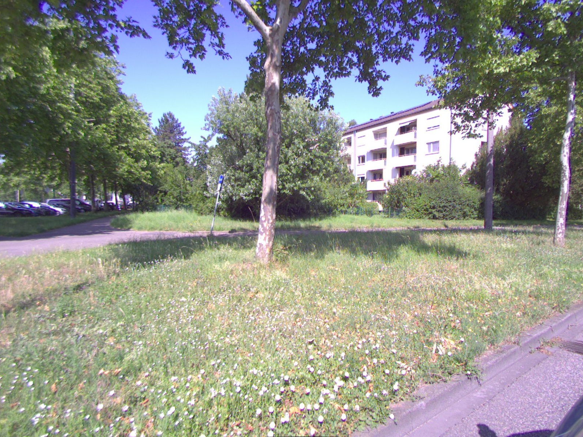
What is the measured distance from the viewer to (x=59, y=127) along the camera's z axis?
2266cm

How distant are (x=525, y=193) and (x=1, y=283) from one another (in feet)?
131

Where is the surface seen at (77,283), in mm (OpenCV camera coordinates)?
(-3665, 1074, 6364)

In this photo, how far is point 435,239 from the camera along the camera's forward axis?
13.2 metres

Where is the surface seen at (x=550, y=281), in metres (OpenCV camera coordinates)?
(4.38, 1.02, 5.95)

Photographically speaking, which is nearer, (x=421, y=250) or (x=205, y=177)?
(x=421, y=250)

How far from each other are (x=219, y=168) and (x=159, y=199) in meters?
17.8

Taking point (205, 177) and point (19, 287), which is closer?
point (19, 287)

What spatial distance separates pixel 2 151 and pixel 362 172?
42.7 metres

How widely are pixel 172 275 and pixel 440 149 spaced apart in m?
39.5

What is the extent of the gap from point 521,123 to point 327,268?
1515 inches

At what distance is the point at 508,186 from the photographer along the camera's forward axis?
33.6 m

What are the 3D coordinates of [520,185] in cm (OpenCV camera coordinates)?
(2140, -294, 3293)

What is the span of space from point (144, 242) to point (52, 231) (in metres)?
9.31

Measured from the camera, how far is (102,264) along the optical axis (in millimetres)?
8025

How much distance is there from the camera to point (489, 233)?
1603 cm

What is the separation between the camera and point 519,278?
20.4ft

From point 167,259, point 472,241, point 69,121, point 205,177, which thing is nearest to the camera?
point 167,259

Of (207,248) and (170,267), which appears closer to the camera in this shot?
(170,267)

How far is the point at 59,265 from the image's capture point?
8193mm

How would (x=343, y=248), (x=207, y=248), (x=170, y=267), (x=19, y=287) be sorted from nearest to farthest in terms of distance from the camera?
1. (x=19, y=287)
2. (x=170, y=267)
3. (x=207, y=248)
4. (x=343, y=248)

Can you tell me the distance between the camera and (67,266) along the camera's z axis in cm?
743

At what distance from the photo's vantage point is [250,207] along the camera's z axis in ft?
100
